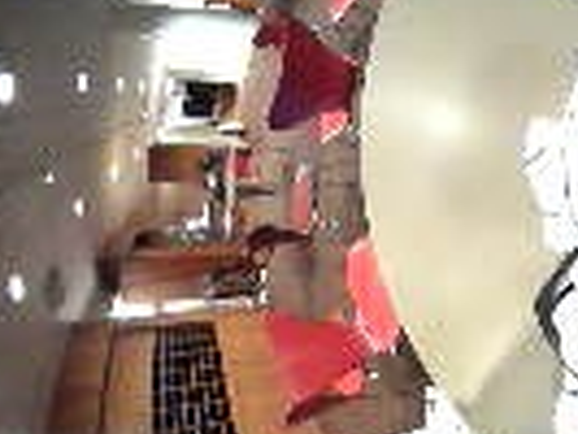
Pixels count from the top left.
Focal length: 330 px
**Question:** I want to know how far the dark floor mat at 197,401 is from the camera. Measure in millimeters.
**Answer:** About 3365 mm from the camera.

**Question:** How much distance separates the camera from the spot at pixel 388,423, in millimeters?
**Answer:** 1767 mm, roughly.

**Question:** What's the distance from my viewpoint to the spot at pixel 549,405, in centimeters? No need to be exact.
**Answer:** The depth is 19 cm.

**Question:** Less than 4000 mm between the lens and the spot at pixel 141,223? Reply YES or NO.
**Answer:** NO

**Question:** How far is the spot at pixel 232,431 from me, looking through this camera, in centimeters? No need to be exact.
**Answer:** 299 cm from the camera.

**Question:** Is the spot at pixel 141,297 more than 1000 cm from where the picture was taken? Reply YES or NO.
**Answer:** NO

